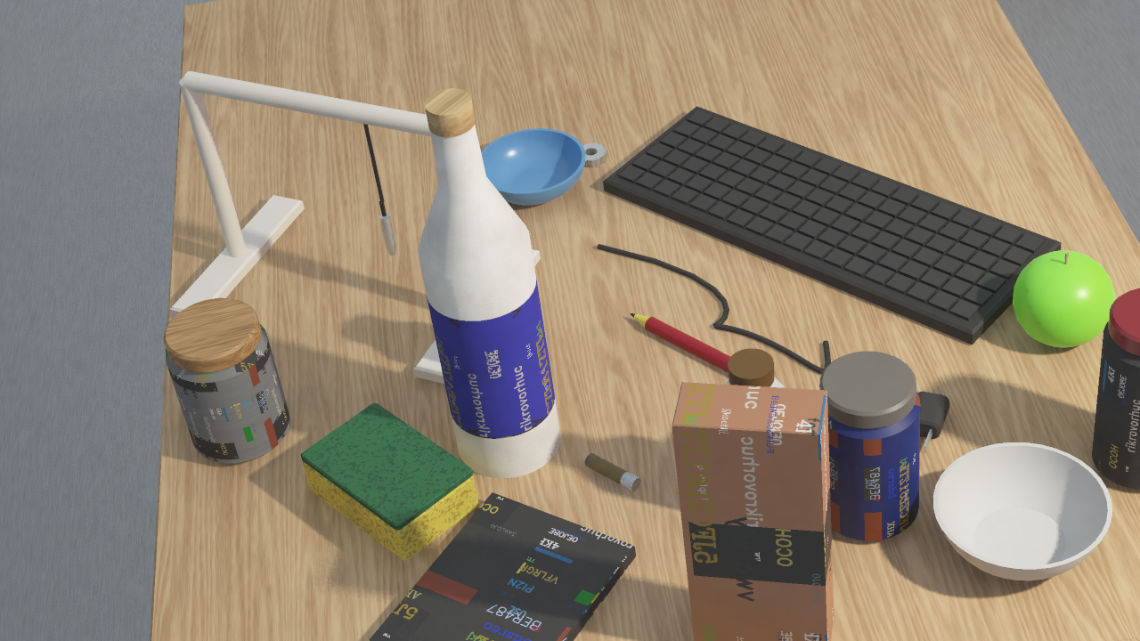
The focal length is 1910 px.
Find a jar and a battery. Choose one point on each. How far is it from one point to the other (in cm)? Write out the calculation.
Jar: pixel (226, 380), depth ≈ 135.5 cm
Battery: pixel (613, 472), depth ≈ 135.0 cm
Offset in the image plane ≈ 28.2 cm
Depth offset = 135.5 - 135.0 = 0.5 cm
Total distance = sqrt(offset in the image plane^2 + depth offset^2) = sqrt(28.2^2 + 0.5^2) = 28.2 cm
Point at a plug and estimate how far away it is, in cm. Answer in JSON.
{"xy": [932, 415], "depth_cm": 134.9}
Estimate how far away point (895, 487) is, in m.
1.251
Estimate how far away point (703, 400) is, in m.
1.114
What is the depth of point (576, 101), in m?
1.727
